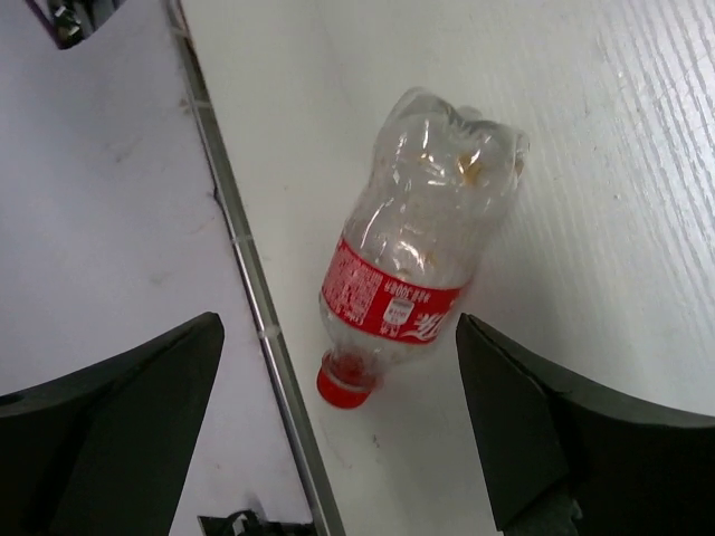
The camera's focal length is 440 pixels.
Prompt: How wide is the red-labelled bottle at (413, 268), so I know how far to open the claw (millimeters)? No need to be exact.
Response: About 61 mm.

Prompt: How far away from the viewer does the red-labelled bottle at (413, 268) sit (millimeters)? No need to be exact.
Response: About 176 mm.

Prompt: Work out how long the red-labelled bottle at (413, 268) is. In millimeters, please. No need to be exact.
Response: About 163 mm.

